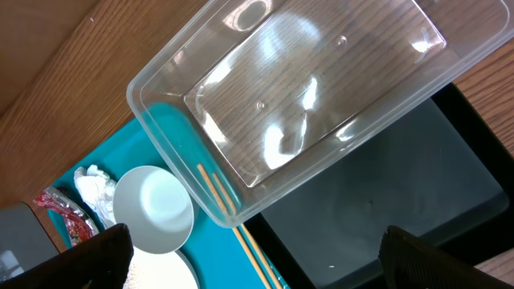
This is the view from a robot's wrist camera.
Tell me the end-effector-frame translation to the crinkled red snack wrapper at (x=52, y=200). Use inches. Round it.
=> 12 inches to the left, 7 inches down, 10 inches forward
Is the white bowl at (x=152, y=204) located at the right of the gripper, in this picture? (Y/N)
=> N
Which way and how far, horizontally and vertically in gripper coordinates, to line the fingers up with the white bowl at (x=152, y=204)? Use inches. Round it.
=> 6 inches to the left, 7 inches down
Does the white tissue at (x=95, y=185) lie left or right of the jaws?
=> left
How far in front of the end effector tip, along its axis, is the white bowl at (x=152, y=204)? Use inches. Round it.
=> 10 inches
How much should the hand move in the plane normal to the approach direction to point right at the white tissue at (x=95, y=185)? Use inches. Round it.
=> 9 inches to the left, 6 inches down
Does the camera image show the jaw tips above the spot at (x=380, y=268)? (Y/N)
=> Y
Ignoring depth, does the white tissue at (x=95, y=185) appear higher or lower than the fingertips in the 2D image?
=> higher
